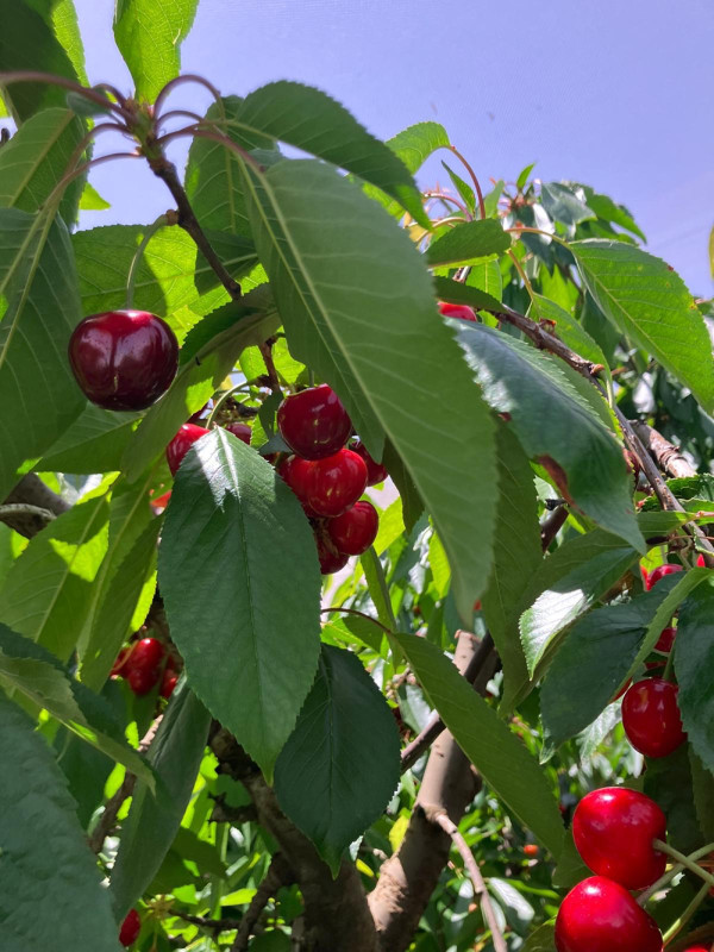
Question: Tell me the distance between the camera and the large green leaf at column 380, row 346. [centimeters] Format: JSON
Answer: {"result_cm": 27.8}

